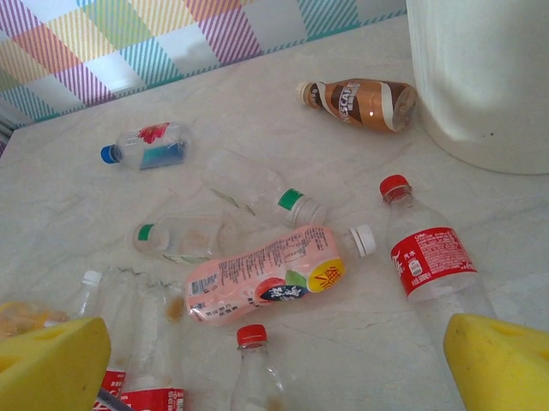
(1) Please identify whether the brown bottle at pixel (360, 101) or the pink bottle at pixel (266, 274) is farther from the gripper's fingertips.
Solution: the brown bottle
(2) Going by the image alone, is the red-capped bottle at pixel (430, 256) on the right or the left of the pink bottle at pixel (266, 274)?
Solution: right
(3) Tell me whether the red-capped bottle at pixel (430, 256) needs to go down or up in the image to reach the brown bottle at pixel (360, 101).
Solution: up
